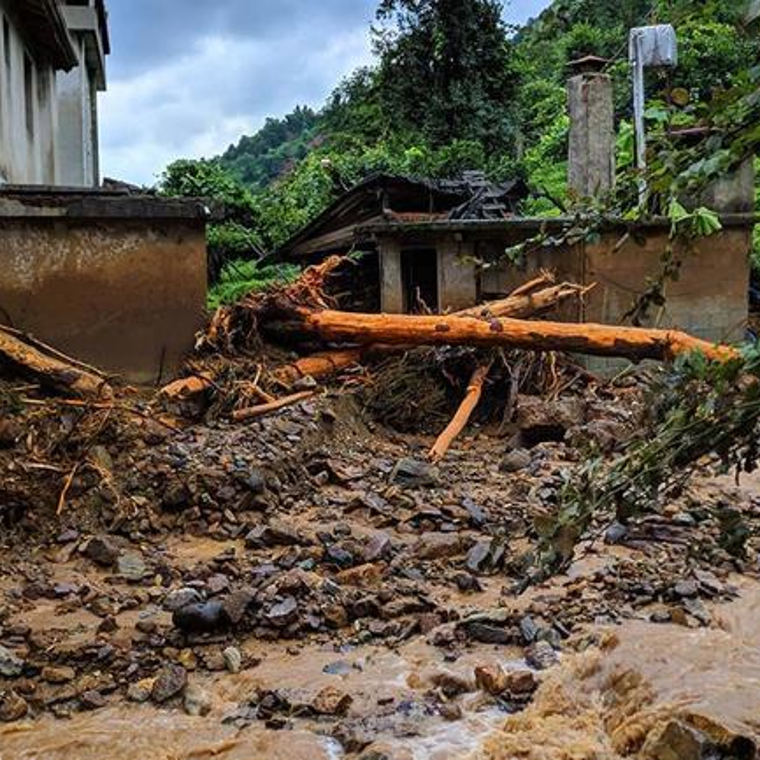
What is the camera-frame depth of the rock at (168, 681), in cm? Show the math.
Edges: (167, 665), (167, 702)
Physical size parallel to the image plane ≈ 19.8 cm
Size in pixels = 702 - 665 = 37 px
Focal length ≈ 950 px
Depth = focal length * physical size / size in pixels = 950 * 19.8 / 37 = 508.4 cm
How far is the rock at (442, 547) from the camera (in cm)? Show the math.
Edges: (413, 550), (464, 542)
Physical size parallel to the image plane ≈ 38.3 cm
Size in pixels = sqrt((464 - 413)^2 + (550 - 542)^2) = 52 px
Depth = focal length * physical size / size in pixels = 950 * 38.3 / 52 = 699.7 cm
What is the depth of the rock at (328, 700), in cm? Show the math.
Edges: (311, 701), (352, 701)
Physical size parallel to the image plane ≈ 20.8 cm
Size in pixels = 352 - 311 = 41 px
Depth = focal length * physical size / size in pixels = 950 * 20.8 / 41 = 482.0 cm
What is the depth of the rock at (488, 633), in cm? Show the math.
Edges: (460, 627), (517, 636)
Physical size parallel to the image plane ≈ 33.8 cm
Size in pixels = sqrt((517 - 460)^2 + (636 - 627)^2) = 58 px
Depth = focal length * physical size / size in pixels = 950 * 33.8 / 58 = 553.6 cm
